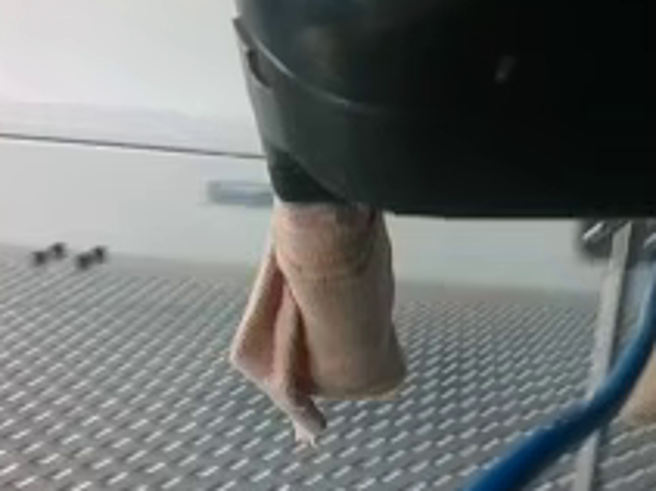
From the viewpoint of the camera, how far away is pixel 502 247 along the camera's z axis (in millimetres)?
1057

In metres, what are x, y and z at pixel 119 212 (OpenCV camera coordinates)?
(-0.240, -0.037, 1.158)

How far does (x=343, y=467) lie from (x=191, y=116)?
102.9 cm

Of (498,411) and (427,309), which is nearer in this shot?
(498,411)

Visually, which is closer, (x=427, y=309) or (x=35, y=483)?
(x=35, y=483)

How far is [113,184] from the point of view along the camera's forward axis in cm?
115.6

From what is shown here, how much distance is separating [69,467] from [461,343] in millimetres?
250

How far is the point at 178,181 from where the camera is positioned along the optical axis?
1.149m

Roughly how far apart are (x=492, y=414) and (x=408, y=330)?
133 millimetres

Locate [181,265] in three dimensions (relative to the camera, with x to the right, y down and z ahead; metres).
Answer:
(-0.103, 0.015, 0.699)

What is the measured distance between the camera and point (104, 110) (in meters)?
1.335

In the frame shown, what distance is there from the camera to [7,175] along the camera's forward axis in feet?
3.818

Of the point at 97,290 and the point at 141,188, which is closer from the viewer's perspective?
the point at 97,290

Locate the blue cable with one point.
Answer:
(498, 489)

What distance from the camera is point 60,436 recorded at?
40.2cm

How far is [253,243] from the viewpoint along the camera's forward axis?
1.151 m

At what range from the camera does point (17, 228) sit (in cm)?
117.0

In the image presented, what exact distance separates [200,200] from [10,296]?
0.559 meters
